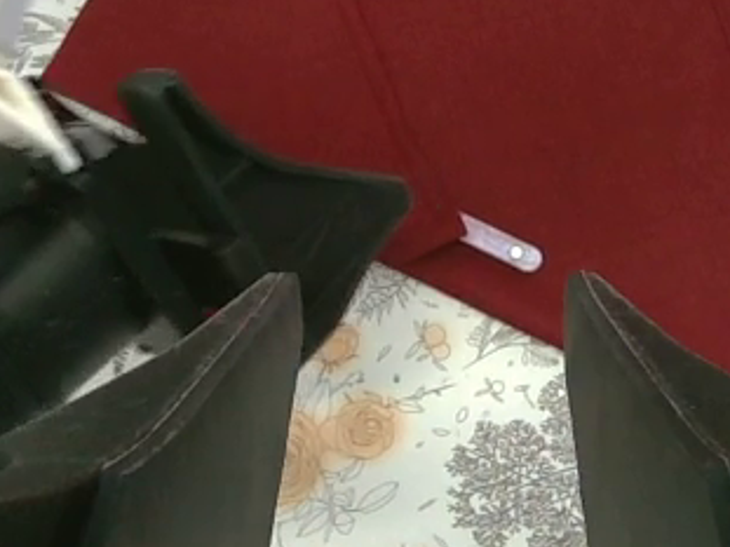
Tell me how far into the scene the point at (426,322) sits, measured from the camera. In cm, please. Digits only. 42.8
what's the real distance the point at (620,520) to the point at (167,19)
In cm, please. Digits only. 40.4
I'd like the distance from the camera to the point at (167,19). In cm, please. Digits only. 45.7
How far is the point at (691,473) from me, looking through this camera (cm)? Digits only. 7.5
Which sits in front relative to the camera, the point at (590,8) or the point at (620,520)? point at (620,520)
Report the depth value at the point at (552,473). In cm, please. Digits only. 41.4
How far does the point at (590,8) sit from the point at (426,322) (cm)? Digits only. 16.9
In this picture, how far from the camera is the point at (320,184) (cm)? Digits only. 30.0
